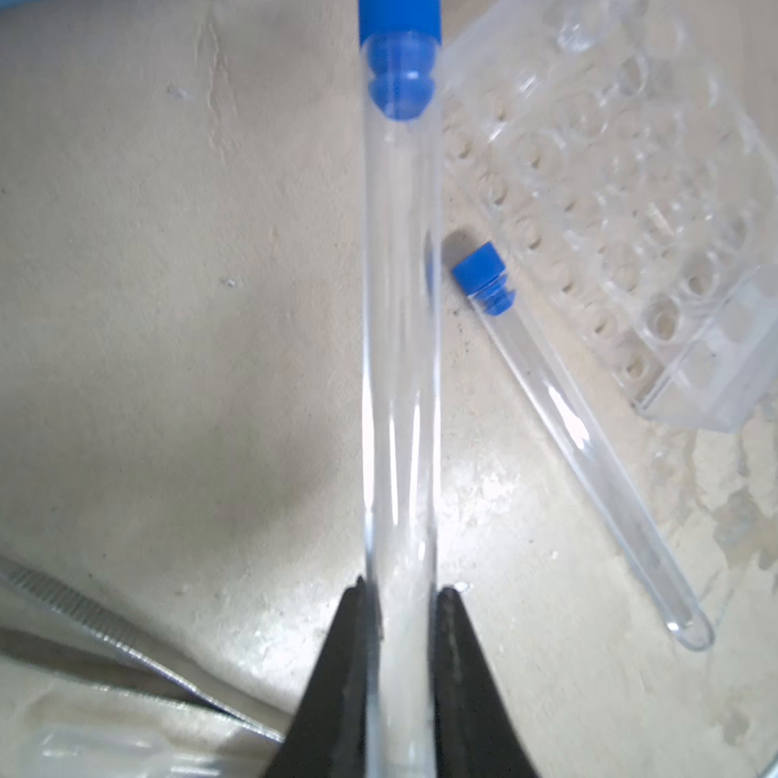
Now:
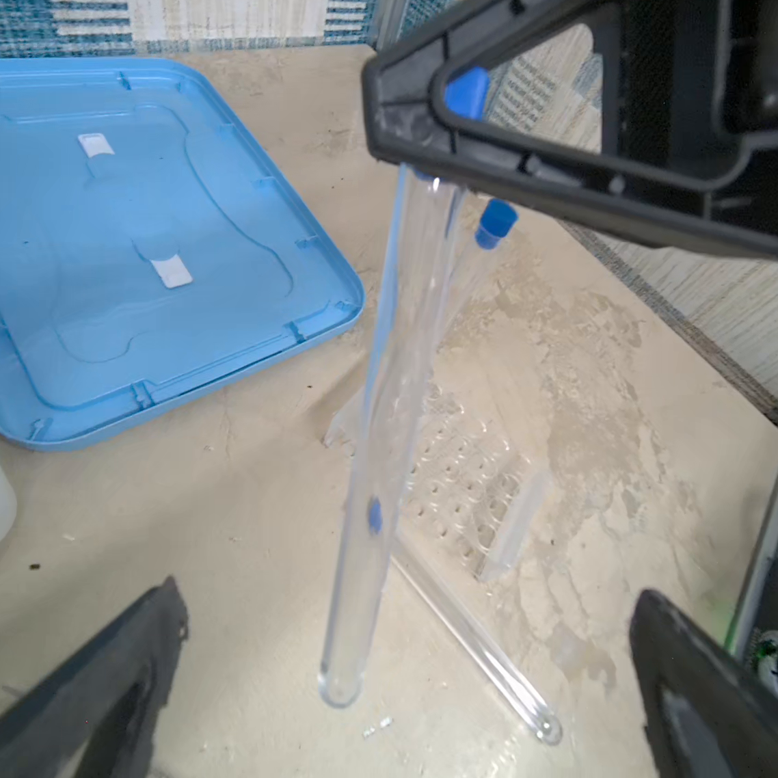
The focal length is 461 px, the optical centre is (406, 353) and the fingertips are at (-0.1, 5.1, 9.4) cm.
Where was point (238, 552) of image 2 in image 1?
[235, 309]
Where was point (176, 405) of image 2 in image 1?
out of view
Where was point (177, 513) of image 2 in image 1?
[116, 217]
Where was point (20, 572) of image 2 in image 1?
out of view
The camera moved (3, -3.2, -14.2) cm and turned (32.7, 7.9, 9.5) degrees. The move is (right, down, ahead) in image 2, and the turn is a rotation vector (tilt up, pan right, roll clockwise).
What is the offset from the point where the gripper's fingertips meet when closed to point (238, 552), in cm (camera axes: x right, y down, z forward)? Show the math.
In image 1: (235, 309)
Lens distortion: small
Without the rotation = (235, 309) rotated by (-32.7, -7.9, -9.5) degrees = (144, 641)
Disparity in x = 144 - 238 = -94 px
Pixels from centre = 144 - 406 = -262 px
Depth = (focal length · move right - pixels from centre · move ahead) / disparity = (461 · 3 - (-262) · (-14.2)) / (-94) = (1383 - 3720.4) / (-94) = -2337.4 / (-94) = 24.9 cm
Right of the camera ≈ -9.1 cm
Down from the camera ≈ 10.1 cm
Offset = (right, down, depth) - fingertips = (-9.1, 10.1, 24.9) - (-0.1, 5.1, 9.4) = (-9.0, 5.0, 15.5) cm
Between the fingers? no
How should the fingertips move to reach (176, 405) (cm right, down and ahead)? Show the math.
In image 1: out of view, so can't triangulate
Estimated depth ≈ 27.8 cm
Right of the camera ≈ -13.8 cm
Down from the camera ≈ 2.9 cm
Offset = (right, down, depth) - fingertips = (-13.8, 2.9, 27.8) - (-0.1, 5.1, 9.4) = (-13.7, -2.2, 18.4) cm
Between the fingers? no
